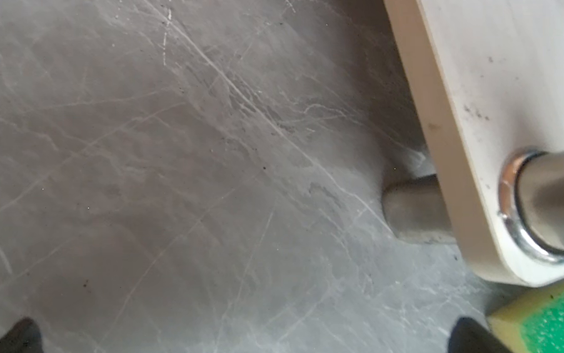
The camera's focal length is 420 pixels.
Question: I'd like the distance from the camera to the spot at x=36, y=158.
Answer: 14.5 centimeters

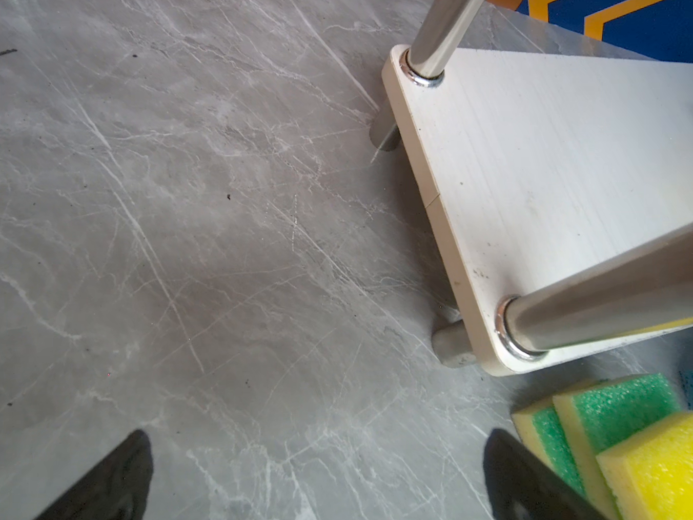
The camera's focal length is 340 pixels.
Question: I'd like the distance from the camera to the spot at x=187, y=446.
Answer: 17.1 centimeters

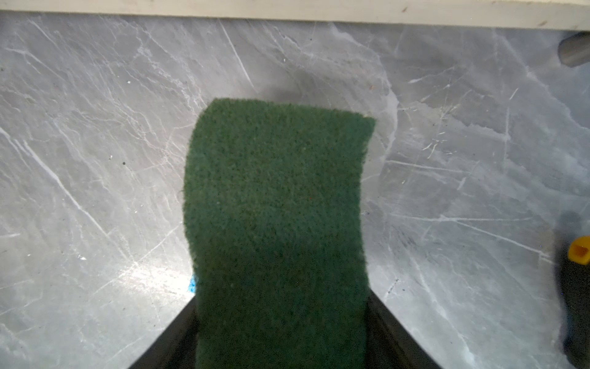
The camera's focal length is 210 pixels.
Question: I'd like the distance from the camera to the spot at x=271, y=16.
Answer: 10.5 centimeters

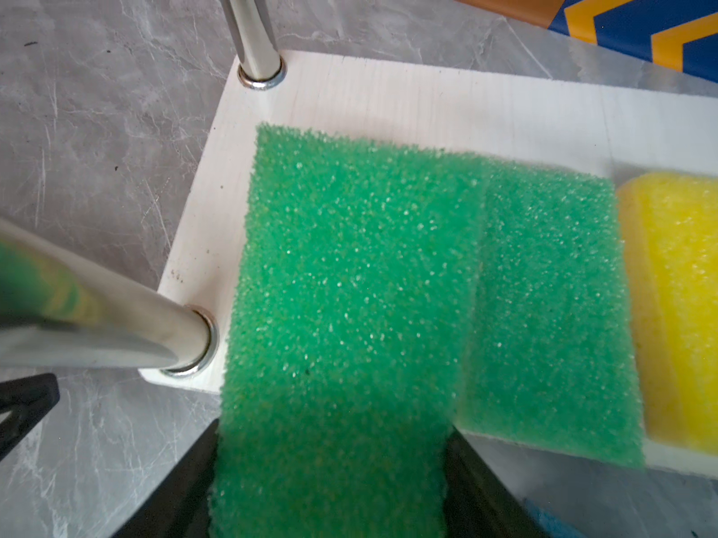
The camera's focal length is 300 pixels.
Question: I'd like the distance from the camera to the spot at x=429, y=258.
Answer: 8.8 centimeters

